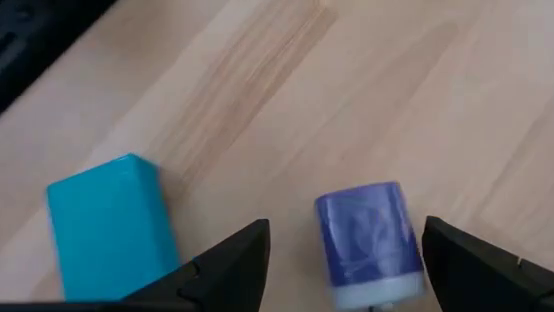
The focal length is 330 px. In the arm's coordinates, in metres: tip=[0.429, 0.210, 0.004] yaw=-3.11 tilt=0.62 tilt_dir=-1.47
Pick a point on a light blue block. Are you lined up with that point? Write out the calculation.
Light blue block: at (110, 219)
Where the gripper would land if it went straight down: (350, 233)
Gap right in the picture: about -0.081 m
Gap up in the picture: about 0.005 m
Picture right, in the arm's axes = (cos(yaw), sin(yaw)) = (cos(-3.11), sin(-3.11)) = (-1.000, -0.032)
Picture up, in the arm's axes = (-sin(yaw), cos(yaw)) = (0.032, -1.000)
Move = gap right * picture right + gap up * picture up = -0.081 * (-1.000, -0.032) + 0.005 * (0.032, -1.000) = (0.081, -0.002) m
Target = tip + move = (0.429, 0.210) + (0.081, -0.002) = (0.510, 0.208) m
Length of the move = sqrt(0.081^2 + (-0.002)^2) = 0.081 m
Lined up (within 0.02 m)? 0.081 >= 0.02, so no
